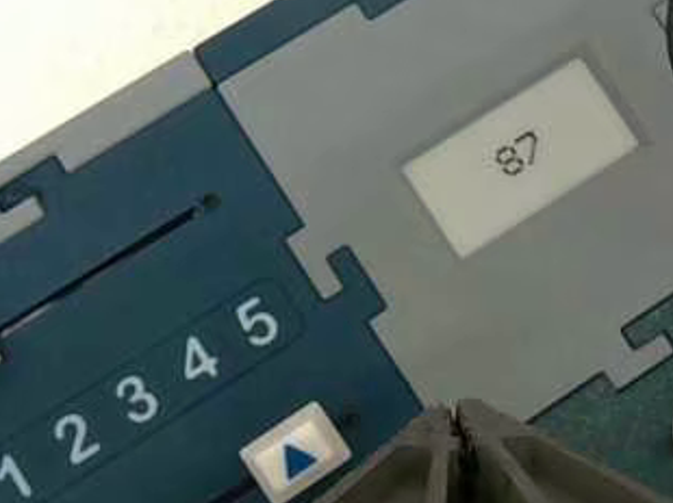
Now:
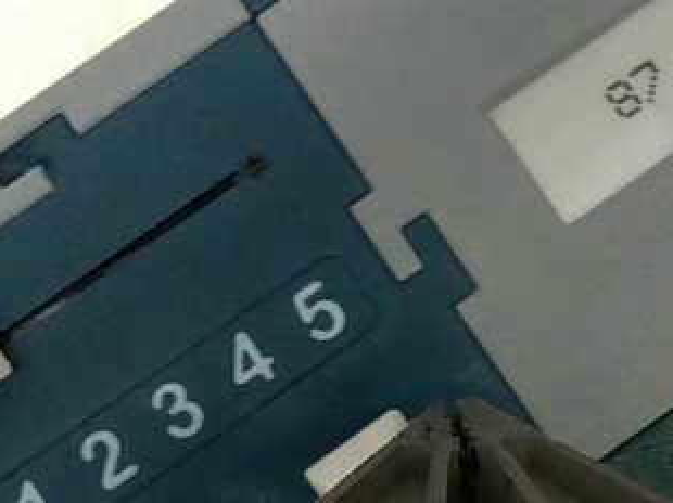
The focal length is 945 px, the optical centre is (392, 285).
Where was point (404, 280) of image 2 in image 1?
[328, 299]
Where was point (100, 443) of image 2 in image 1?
[71, 424]
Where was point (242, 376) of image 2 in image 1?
[191, 372]
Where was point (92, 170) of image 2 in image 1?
[77, 201]
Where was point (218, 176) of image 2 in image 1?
[179, 210]
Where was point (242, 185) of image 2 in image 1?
[198, 218]
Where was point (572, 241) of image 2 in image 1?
[465, 272]
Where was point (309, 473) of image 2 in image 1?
[243, 453]
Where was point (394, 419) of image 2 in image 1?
[314, 410]
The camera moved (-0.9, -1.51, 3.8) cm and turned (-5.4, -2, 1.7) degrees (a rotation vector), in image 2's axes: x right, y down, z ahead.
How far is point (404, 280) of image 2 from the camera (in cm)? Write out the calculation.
Same point in image 1: (328, 299)
Lens distortion: small
Corrected for the turn = (328, 299) rotated by (5.4, 2, -1.7) degrees = (360, 211)
Parallax in y = 211 - 280 = -69 px
Pixels from centre = 211 - 285 = -74 px
Depth = (focal length * move down - pixels from centre * move ahead) / parallax = (945 * (-1.51) - (-74) * 3.8) / (-69) = (-1426.95 - (-281.2)) / (-69) = -1145.75 / (-69) = 16.6 cm
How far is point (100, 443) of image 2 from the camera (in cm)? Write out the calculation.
Same point in image 1: (71, 424)
Lens distortion: small
Corrected for the turn = (71, 424) rotated by (5.4, 2, -1.7) degrees = (113, 342)
Parallax in y = 342 - 443 = -101 px
Pixels from centre = 342 - 285 = 57 px
Depth = (focal length * move down - pixels from centre * move ahead) / parallax = (945 * (-1.51) - 57 * 3.8) / (-101) = (-1426.95 - 216.6) / (-101) = -1643.55 / (-101) = 16.3 cm
